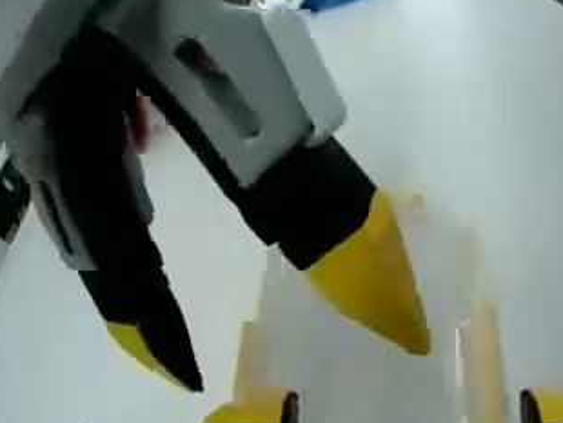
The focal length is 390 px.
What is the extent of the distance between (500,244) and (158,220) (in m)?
0.349

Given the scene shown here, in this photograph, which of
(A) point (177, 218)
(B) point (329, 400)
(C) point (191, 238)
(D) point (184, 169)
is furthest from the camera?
(D) point (184, 169)

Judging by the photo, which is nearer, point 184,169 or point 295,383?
point 295,383

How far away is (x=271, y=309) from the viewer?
0.272m

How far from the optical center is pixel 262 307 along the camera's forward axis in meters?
0.278

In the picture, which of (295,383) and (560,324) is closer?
(560,324)

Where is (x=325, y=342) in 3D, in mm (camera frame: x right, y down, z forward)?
(25, 83, 235)

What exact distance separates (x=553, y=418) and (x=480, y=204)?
0.194m

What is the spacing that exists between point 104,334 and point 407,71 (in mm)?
421

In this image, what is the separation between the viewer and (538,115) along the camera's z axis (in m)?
0.254

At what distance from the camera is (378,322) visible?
0.286ft

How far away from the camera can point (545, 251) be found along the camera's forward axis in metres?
0.191

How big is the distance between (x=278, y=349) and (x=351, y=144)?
7.42 inches

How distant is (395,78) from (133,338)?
0.352m

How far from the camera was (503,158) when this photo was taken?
0.810ft

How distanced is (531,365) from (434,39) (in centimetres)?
37.3

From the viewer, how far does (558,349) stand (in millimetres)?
156

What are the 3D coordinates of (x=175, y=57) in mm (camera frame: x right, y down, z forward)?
(-24, -31, 73)

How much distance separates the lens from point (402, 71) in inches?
14.79

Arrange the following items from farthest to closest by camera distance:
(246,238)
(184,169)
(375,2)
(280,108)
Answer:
(375,2)
(184,169)
(246,238)
(280,108)

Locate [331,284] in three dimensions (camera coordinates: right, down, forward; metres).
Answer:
(0.011, 0.016, 0.084)

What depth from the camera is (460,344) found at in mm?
189

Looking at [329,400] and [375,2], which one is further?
[375,2]
